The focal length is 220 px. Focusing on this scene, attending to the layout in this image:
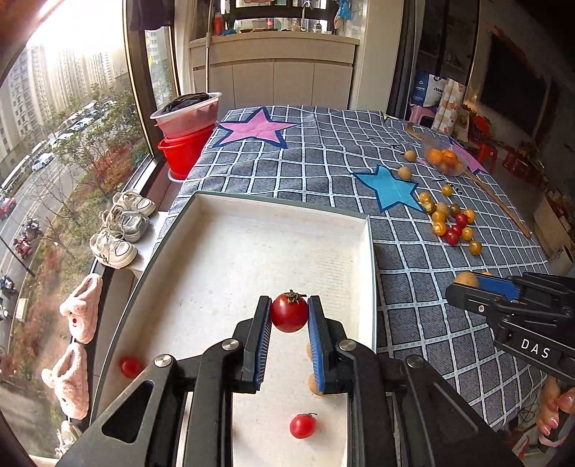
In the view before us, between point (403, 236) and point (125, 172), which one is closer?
point (403, 236)

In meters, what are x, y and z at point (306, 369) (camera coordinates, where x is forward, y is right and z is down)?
(0.163, 0.014, 0.103)

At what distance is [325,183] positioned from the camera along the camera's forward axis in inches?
12.41

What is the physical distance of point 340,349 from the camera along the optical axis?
76 mm

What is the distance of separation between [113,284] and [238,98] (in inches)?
57.12

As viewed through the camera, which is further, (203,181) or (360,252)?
(203,181)

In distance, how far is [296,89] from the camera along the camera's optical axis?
4.364 ft

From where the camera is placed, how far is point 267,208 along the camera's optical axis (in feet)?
0.837

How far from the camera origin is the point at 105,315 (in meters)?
0.563

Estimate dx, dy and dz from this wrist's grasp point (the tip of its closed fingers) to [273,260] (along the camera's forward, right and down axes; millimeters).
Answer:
(102, -17, -19)

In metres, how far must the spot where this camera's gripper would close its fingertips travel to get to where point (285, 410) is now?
0.096

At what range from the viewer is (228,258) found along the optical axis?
23.1 centimetres

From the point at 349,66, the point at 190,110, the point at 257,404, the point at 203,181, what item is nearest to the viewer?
the point at 257,404

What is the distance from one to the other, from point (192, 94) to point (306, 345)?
1.253m

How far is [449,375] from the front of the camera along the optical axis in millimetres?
152

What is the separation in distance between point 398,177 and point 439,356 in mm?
305

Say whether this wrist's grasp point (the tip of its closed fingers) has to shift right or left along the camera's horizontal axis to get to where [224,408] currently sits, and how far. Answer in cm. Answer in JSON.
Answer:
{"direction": "left", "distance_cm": 1.8}

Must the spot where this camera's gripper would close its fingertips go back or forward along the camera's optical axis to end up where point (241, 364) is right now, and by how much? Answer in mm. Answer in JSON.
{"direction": "back", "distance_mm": 58}

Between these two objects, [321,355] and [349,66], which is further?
[349,66]

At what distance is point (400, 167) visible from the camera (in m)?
0.374

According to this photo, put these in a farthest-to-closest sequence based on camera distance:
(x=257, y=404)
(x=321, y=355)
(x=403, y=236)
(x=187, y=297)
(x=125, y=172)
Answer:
(x=125, y=172), (x=403, y=236), (x=187, y=297), (x=257, y=404), (x=321, y=355)

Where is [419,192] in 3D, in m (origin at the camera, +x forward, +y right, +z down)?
(0.332, 0.225, -0.093)

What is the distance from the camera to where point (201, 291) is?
204 millimetres

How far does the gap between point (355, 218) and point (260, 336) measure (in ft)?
0.627

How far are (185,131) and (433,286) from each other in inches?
44.49

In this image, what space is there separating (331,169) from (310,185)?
71 millimetres

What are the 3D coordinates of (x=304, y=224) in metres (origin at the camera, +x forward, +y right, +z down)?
(0.261, 0.017, -0.025)
